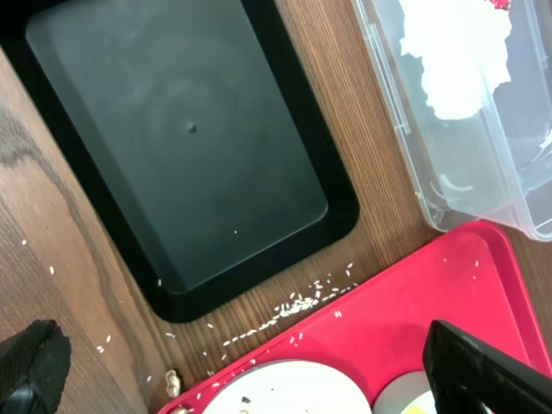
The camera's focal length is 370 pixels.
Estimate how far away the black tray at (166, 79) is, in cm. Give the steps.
True size ≈ 20.6 cm
Opposite edges: (74, 169), (292, 48)
Apparent size = sqrt((292 - 74)^2 + (169 - 48)^2) = 249 px
Distance = focal length * true size / apparent size = 370 * 20.6 / 249 = 30.6 cm
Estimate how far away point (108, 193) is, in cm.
30.3
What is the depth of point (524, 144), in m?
0.38
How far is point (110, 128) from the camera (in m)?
0.30
